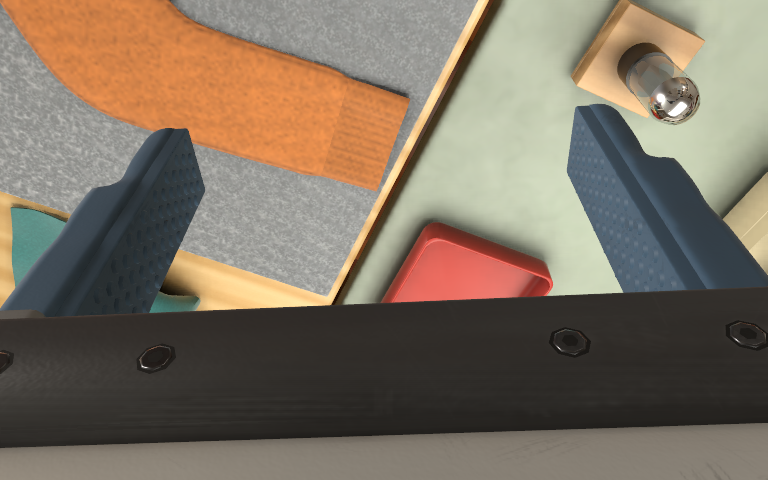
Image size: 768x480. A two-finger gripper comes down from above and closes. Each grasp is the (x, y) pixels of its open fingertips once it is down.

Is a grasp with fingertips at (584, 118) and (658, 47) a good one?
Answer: No

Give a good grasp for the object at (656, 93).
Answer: [[622, 87], [700, 86]]

